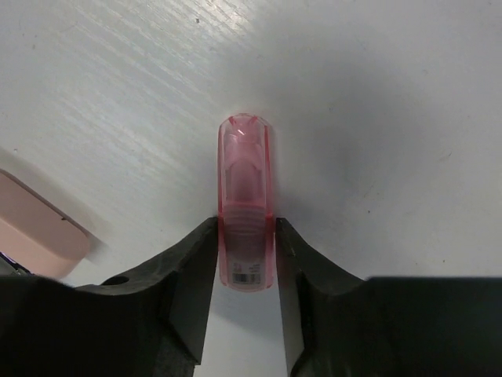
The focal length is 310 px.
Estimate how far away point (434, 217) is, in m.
0.147
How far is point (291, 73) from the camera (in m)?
0.122
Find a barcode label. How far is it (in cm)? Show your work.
Position in the image: (239, 278)
Endpoints: (233, 278), (260, 278)
Size in pixels = 260 - 233 = 27 px
True size ≈ 1.3 cm
Depth = focal length × true size / size in pixels = 310 × 1.3 / 27 = 14.9 cm
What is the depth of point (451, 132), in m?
0.131
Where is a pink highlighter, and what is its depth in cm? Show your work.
Position in the image: (246, 225)
Endpoints: (218, 203), (271, 202)
Size in pixels = √((271 - 218)² + (203 - 202)²) = 53 px
True size ≈ 2.4 cm
Depth = focal length × true size / size in pixels = 310 × 2.4 / 53 = 14.0 cm
